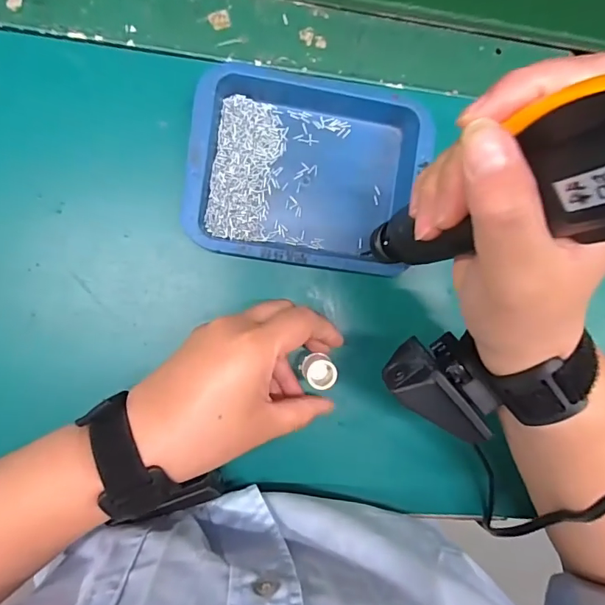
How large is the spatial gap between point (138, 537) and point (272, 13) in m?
0.340

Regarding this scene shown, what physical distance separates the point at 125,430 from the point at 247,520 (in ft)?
0.327

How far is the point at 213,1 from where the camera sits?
0.314 meters

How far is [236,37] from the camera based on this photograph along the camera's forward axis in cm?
31.5

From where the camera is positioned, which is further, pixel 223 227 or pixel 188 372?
pixel 223 227

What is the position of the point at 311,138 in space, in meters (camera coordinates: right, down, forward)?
(0.006, -0.114, 0.321)

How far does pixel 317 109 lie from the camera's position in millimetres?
322

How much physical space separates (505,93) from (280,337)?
15.9cm

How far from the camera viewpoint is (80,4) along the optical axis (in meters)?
0.298

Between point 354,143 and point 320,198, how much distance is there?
45mm

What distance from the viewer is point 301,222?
1.055ft

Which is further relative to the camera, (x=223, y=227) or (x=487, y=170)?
(x=223, y=227)

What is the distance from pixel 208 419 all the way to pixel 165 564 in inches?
2.68

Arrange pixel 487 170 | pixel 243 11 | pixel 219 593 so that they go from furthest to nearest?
pixel 243 11, pixel 219 593, pixel 487 170

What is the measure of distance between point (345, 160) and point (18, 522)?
287 millimetres

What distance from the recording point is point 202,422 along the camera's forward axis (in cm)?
24.2

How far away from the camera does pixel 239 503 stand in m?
0.295

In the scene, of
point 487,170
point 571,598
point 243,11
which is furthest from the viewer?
point 243,11

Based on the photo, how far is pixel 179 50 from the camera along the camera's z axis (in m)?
0.309

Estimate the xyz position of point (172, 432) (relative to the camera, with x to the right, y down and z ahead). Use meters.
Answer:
(-0.067, 0.067, 0.241)

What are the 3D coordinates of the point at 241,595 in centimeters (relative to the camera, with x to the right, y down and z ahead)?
(-2.7, 12.9, 20.4)

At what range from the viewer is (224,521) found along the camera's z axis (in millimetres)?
288

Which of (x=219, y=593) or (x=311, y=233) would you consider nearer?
(x=219, y=593)
